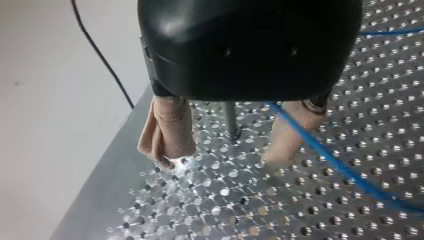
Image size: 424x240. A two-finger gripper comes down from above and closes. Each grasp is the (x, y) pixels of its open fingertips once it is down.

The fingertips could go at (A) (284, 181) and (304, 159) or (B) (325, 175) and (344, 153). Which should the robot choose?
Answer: B

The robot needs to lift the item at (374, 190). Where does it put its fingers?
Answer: [[339, 188], [360, 165]]

